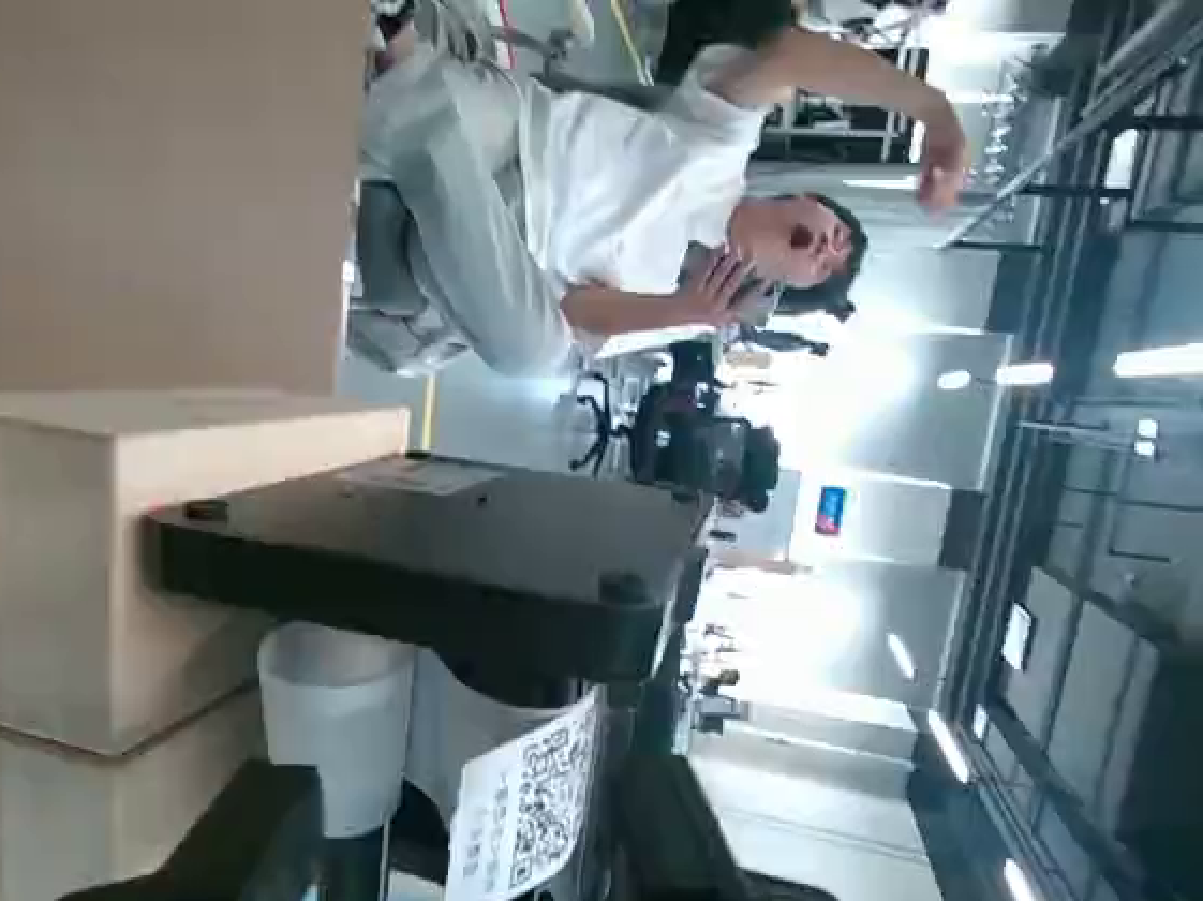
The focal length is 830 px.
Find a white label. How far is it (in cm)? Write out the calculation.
Location: (423, 477)
Edge pixels: (342, 473), (487, 480)
Apparent size = √((487 − 342)² + (480 − 473)²) = 145 px
Real size ≈ 6.1 cm
Distance from the camera = focal length × real size ÷ apparent size = 830 × 6.1 ÷ 145 = 34.9 cm
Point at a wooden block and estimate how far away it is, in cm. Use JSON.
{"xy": [18, 616], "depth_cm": 24.9}
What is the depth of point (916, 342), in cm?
607.2
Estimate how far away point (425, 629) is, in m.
0.220
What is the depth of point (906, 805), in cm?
631.1
